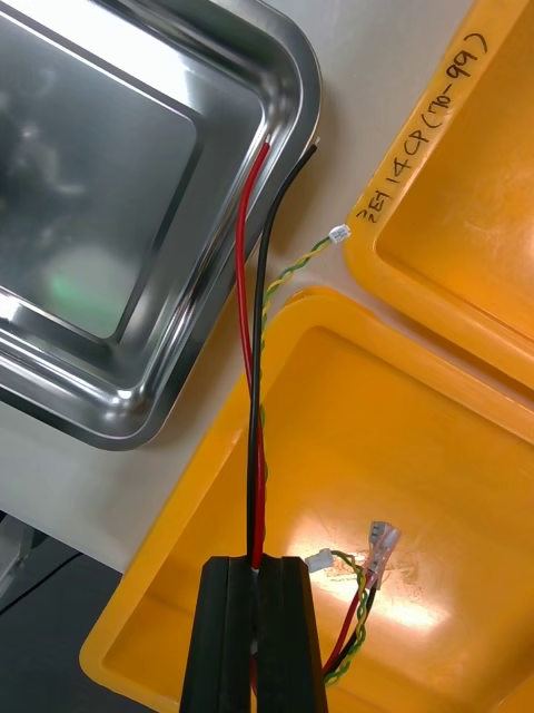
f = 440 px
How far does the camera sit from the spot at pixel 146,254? 26.8 cm
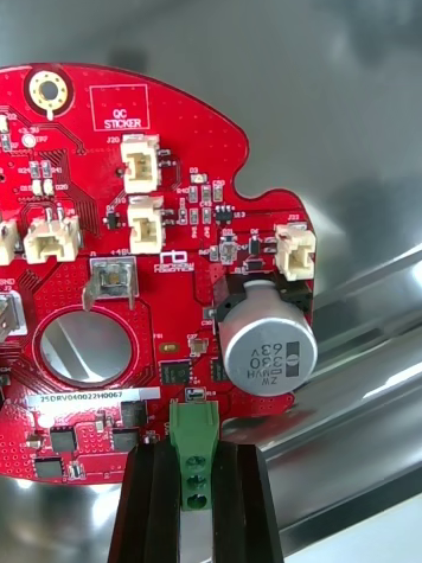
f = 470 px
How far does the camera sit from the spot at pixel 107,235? 10.0 cm
